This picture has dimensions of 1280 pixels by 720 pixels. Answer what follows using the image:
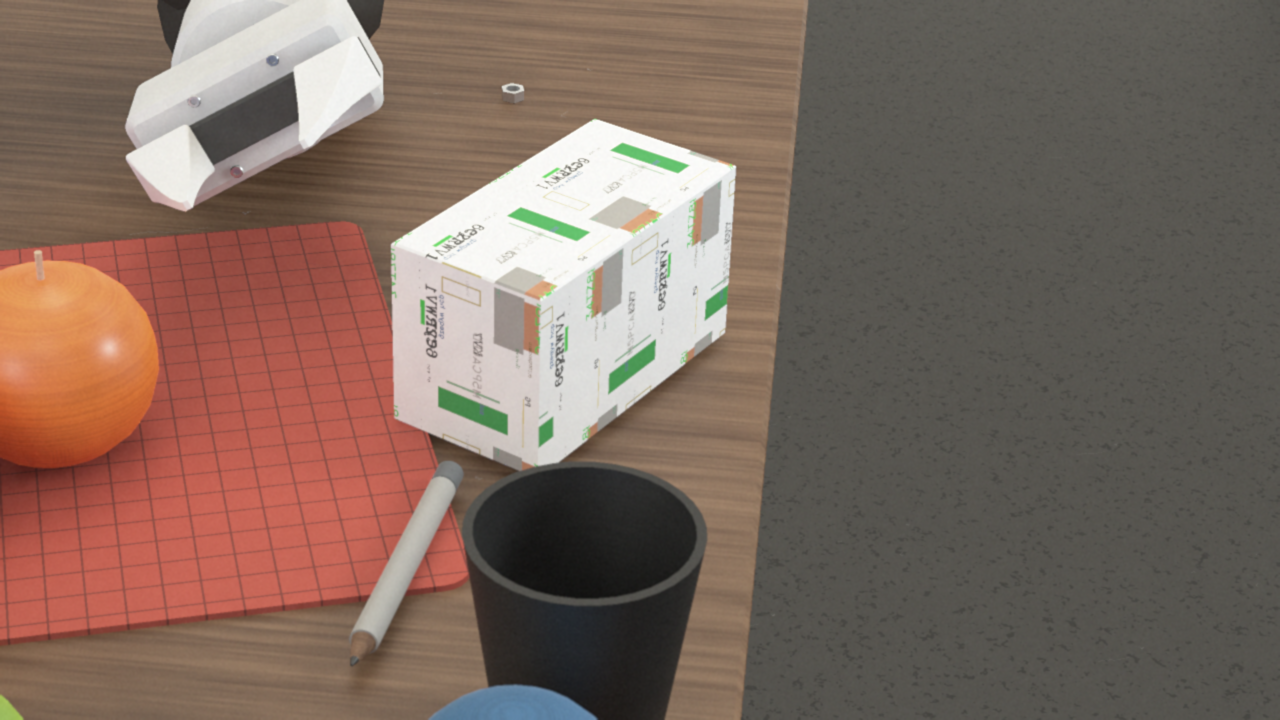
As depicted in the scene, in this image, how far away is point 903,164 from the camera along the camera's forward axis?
252.5cm

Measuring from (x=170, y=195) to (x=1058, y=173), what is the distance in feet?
5.781

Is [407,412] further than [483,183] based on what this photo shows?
No

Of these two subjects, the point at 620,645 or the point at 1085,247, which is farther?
the point at 1085,247

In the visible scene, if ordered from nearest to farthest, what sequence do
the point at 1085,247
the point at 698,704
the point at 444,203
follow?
the point at 698,704, the point at 444,203, the point at 1085,247

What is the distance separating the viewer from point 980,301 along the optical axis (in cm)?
228.8

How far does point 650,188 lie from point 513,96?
24.2cm

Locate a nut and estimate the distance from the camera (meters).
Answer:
(512, 93), 1.106 meters

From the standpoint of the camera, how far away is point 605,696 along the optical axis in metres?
0.691

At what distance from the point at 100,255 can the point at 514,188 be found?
0.645 feet

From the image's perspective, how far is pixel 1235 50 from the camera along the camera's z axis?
2.804m

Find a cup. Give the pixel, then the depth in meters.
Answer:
(585, 557), 0.736 meters

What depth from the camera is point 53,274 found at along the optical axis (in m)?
0.821

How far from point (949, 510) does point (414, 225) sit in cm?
106.3

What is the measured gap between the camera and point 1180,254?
2381mm

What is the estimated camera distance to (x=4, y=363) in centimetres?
80.1

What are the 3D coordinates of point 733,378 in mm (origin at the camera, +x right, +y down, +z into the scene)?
(35, 7, 914)

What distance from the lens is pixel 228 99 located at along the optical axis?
922 millimetres

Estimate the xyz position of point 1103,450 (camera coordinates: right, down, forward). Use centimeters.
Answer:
(39.8, 7.8, 207.9)
